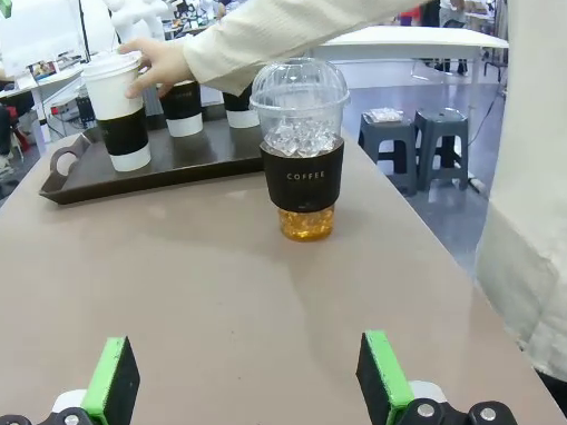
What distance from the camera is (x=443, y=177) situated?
7.097ft

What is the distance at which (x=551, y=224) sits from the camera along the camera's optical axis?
11.79 inches

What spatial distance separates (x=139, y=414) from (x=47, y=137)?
8.153 ft

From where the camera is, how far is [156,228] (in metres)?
0.46

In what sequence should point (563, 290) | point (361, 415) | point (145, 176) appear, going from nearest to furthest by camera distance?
point (361, 415) < point (563, 290) < point (145, 176)

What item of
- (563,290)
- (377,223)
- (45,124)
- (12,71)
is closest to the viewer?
(563,290)

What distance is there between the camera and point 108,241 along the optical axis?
44.1 centimetres

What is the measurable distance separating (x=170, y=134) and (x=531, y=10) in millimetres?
608

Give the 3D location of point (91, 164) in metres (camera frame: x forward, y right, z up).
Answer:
(0.645, -0.332, 0.084)

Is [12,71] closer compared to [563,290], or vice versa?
[563,290]

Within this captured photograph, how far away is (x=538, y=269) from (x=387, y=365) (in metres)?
0.30

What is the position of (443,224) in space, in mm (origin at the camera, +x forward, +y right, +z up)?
(1903, 796, -57)

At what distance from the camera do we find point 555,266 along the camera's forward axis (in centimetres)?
29.9

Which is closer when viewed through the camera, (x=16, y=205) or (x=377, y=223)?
(x=377, y=223)

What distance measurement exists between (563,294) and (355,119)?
306.2cm

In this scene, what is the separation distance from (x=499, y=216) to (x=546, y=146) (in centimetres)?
10.6

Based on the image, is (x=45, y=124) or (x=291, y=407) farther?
(x=45, y=124)

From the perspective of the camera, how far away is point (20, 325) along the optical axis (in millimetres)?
328

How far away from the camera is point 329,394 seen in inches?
10.11

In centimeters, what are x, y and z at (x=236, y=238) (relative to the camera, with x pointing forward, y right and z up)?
(42.7, -5.0, -2.8)

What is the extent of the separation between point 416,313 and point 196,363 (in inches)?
7.09

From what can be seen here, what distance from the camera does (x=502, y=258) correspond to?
1.249ft

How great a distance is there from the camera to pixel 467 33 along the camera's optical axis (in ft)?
6.54
